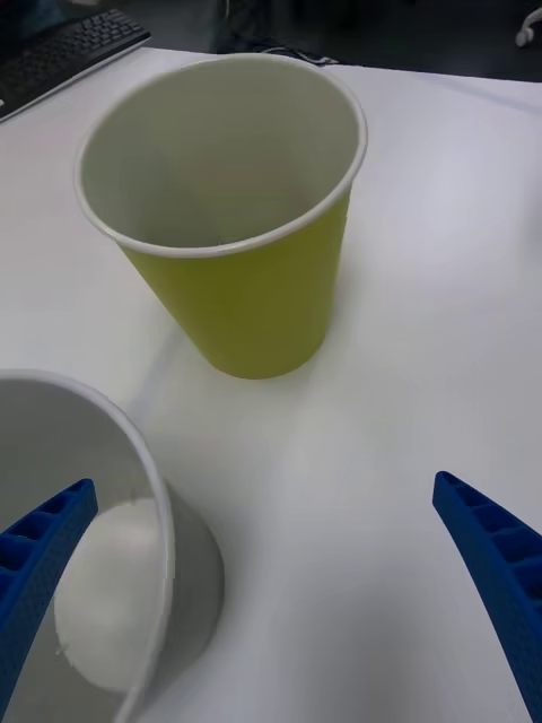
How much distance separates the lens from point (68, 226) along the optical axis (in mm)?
618

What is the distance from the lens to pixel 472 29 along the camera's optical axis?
6.843 feet

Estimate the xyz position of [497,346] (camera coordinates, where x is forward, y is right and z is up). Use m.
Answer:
(0.456, 0.235, 0.018)

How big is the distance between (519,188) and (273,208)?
1.063ft

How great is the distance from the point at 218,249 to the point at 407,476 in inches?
10.85

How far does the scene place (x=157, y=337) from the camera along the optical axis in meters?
0.515

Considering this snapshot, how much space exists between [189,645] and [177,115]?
0.408 meters

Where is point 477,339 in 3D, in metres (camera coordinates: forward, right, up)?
(0.462, 0.217, 0.025)

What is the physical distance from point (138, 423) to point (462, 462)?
32.4 cm

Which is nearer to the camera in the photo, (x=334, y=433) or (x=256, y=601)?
(x=256, y=601)

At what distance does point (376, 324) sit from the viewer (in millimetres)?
485

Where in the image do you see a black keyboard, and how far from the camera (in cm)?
(62, 51), 80.3 cm

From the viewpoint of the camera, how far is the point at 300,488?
417 mm

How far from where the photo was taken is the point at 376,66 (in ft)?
6.804

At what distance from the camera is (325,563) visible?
38.5cm

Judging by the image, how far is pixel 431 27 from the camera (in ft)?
7.021

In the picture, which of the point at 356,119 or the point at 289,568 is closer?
the point at 356,119

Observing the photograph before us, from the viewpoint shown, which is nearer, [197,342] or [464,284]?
[197,342]
